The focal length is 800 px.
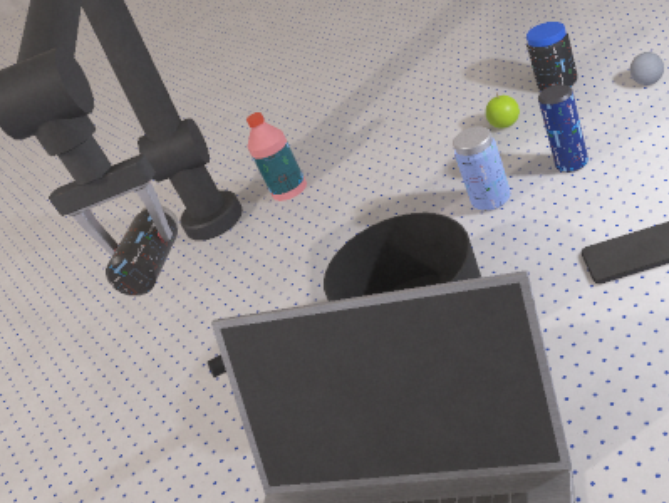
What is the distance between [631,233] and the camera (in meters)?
1.069

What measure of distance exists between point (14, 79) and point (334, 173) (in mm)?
660

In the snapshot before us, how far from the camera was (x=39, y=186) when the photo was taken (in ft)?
6.478

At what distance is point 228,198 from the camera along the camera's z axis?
1507 mm

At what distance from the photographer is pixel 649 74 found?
131.2cm

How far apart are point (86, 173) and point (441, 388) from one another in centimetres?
52.6

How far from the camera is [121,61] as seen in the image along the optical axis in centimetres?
134.4

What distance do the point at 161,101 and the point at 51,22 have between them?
1.084 ft

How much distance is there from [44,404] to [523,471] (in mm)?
776

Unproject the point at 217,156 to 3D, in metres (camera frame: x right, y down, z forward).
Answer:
(-0.252, -0.206, 1.749)

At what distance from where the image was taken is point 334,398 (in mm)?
893

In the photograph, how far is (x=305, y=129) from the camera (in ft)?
5.559

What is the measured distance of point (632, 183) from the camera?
45.71 inches

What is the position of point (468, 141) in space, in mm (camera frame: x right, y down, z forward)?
(201, -164, 1185)

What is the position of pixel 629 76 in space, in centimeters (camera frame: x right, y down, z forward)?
(52.8, -31.3, 139.1)

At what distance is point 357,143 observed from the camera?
1.566 metres
